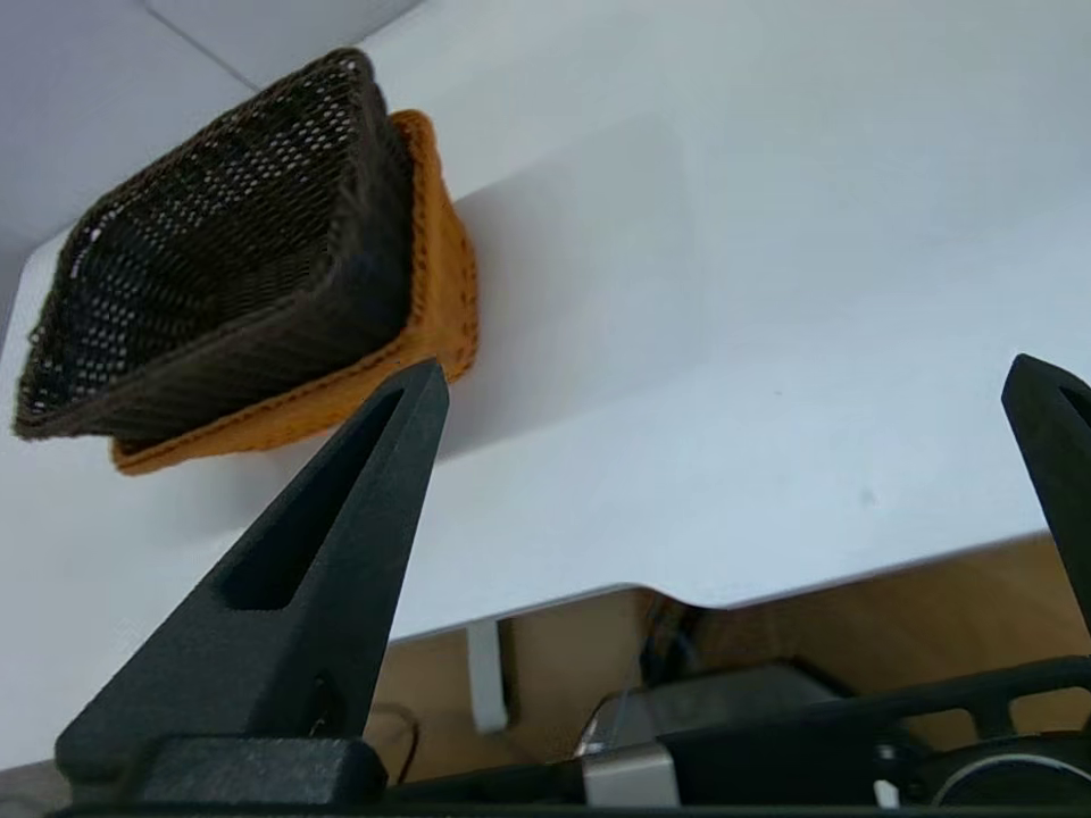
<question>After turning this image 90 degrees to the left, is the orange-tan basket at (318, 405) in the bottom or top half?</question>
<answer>bottom</answer>
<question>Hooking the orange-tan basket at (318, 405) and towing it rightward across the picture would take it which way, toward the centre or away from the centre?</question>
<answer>toward the centre</answer>
